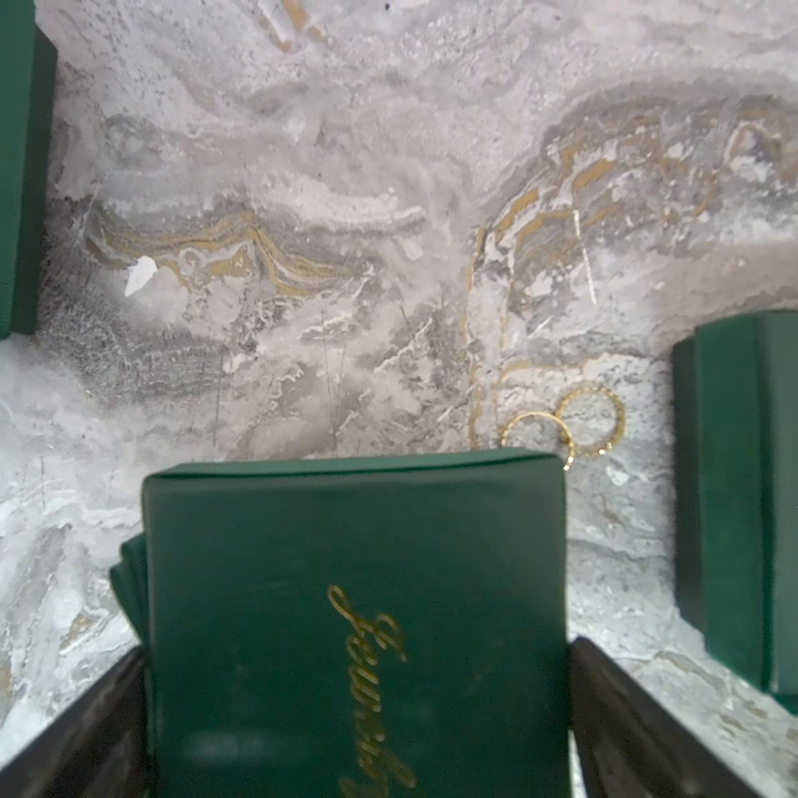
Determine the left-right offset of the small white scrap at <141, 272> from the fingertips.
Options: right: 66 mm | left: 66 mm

left: 66 mm

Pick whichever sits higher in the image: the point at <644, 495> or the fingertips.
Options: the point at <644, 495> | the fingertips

the point at <644, 495>

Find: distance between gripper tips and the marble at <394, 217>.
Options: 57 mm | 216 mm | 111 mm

111 mm

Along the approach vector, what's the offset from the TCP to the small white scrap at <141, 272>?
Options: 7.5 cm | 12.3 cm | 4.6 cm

7.5 cm

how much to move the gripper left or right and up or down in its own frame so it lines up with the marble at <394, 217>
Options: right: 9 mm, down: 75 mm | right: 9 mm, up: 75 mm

right: 9 mm, up: 75 mm

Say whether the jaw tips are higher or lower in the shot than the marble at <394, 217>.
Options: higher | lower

lower

